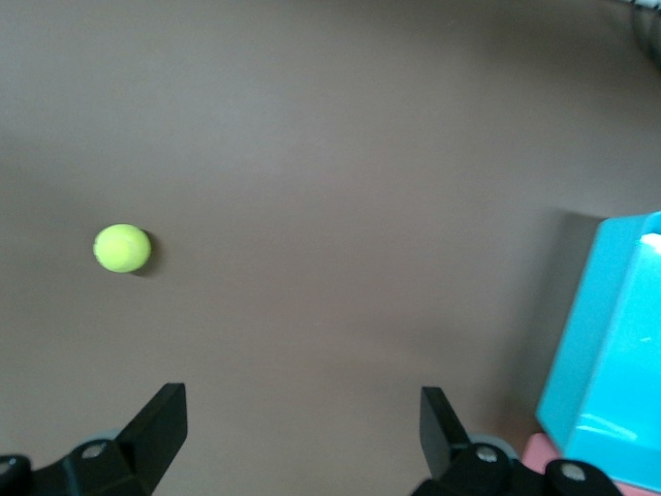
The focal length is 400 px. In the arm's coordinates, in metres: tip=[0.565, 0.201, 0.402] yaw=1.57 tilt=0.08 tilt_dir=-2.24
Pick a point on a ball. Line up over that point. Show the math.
Ball: pixel (122, 248)
Where the gripper would land: (340, 271)
Gap right in the picture ≈ -0.275 m
Gap up in the picture ≈ 0.042 m
Picture right, in the arm's axes = (cos(yaw), sin(yaw)) = (cos(1.57), sin(1.57)) = (0.001, 1.000)
Picture up, in the arm's axes = (-sin(yaw), cos(yaw)) = (-1.000, 0.001)
Move = gap right × picture right + gap up × picture up = -0.275 × (0.001, 1.000) + 0.042 × (-1.000, 0.001) = (-0.042, -0.275) m
New position = tip + move = (0.565, 0.201) + (-0.042, -0.275) = (0.523, -0.074) m
Length of the move = √((-0.042)² + (-0.275)²) = 0.278 m
Lined up before the move (within 0.02 m)? 0.278 ≥ 0.02, so no
